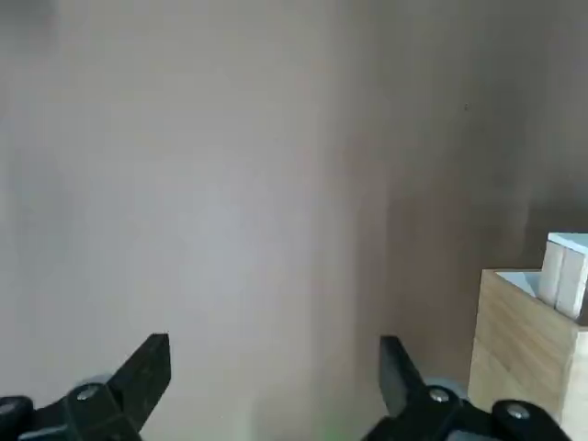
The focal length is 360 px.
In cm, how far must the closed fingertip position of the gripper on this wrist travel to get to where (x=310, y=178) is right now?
43.3

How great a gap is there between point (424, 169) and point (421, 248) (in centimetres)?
13.0

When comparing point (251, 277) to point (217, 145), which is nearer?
point (217, 145)

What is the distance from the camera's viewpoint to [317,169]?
1.858 ft

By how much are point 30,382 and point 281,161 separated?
609mm

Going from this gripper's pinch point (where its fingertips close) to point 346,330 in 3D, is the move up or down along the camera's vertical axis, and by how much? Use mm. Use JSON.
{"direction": "down", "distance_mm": 133}

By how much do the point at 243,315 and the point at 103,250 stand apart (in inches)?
10.22

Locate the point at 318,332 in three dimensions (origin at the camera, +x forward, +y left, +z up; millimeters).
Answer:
(624, -40, -187)

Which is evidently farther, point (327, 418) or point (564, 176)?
point (327, 418)

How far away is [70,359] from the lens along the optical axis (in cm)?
63.7

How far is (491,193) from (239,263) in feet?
1.41

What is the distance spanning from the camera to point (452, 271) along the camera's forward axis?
0.60 m

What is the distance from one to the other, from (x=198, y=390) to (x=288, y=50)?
1.970 ft

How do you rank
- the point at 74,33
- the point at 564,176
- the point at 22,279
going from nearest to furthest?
1. the point at 74,33
2. the point at 564,176
3. the point at 22,279

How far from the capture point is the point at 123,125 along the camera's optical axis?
0.55m

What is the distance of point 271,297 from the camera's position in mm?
611

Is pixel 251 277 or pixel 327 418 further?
pixel 327 418

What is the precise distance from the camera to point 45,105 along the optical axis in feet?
1.79

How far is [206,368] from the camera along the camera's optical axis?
0.64 m

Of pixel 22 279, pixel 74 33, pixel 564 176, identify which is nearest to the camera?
pixel 74 33

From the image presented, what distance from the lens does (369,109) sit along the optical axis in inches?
21.54

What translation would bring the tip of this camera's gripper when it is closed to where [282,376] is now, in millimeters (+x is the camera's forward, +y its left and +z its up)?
(487, 15, -222)

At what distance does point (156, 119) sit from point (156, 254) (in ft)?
0.71

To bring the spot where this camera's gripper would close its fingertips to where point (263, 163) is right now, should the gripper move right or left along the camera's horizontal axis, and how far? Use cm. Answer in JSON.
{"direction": "left", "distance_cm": 4.3}

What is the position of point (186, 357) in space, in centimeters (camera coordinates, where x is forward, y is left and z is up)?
(63.5, 19.4, -23.7)

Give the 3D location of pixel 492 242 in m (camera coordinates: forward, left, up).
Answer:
(0.591, -0.329, -0.027)

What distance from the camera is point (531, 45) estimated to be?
1.734ft
